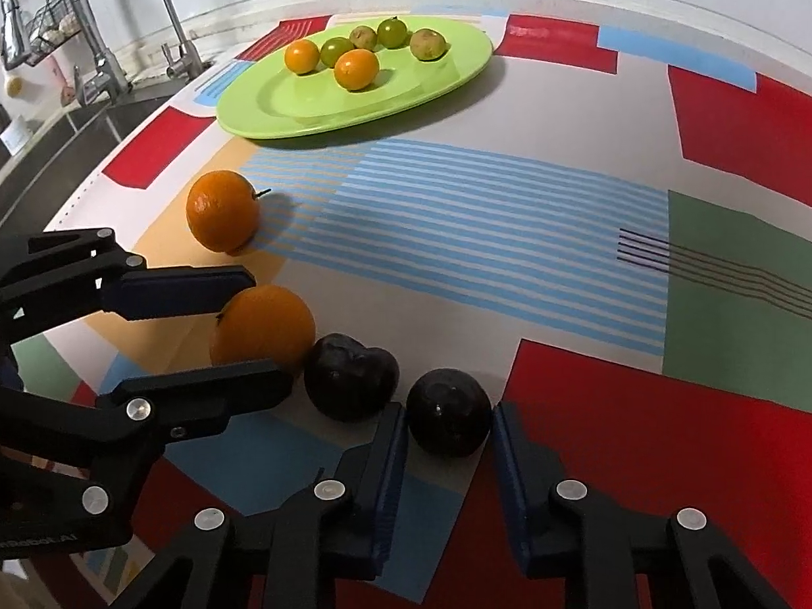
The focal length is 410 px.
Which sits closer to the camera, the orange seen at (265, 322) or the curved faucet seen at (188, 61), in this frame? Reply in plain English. Going with the orange.
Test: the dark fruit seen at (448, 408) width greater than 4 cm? No
